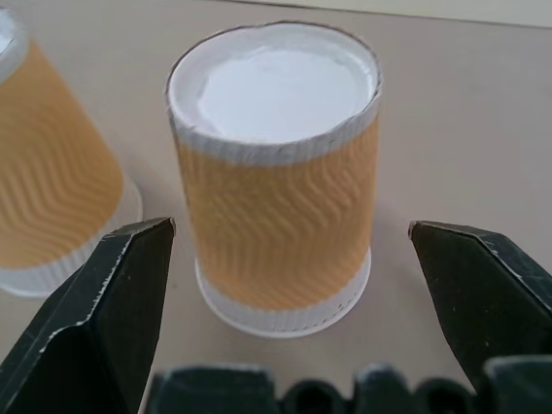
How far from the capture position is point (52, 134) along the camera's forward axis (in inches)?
4.87

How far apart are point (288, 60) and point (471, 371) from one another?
3.43 inches

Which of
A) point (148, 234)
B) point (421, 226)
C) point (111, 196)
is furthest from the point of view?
point (111, 196)

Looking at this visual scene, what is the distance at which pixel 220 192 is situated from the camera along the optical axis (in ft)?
0.312

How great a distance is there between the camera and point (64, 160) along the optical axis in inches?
5.13

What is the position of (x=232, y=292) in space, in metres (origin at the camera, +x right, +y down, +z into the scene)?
(-0.014, 0.028, 0.124)

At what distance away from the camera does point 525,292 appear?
0.209 feet

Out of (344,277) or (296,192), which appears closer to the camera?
(296,192)

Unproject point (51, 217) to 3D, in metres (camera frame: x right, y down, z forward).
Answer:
(-0.081, 0.004, 0.136)

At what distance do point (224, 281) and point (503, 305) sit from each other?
0.255 ft

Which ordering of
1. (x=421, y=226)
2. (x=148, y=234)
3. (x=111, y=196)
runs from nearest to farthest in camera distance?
(x=148, y=234) → (x=421, y=226) → (x=111, y=196)

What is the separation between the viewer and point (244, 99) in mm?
96

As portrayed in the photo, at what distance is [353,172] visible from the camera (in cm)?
9.8

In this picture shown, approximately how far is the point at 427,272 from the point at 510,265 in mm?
30

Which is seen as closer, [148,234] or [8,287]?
[148,234]

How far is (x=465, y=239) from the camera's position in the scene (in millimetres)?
80

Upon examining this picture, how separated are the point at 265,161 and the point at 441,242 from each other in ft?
0.147

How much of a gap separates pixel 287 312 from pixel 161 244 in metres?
0.054

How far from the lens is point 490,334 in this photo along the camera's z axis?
7.1 cm

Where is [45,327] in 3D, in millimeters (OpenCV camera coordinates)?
(-34, 18, 56)

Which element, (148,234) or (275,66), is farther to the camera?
(275,66)

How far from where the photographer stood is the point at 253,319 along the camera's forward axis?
0.127 metres

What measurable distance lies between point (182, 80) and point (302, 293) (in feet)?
0.238
